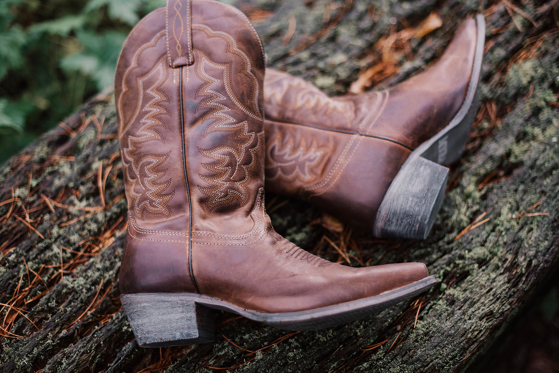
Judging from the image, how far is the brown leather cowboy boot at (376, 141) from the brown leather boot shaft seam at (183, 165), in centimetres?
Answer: 18.5
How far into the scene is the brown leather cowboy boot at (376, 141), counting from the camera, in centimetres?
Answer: 39.2
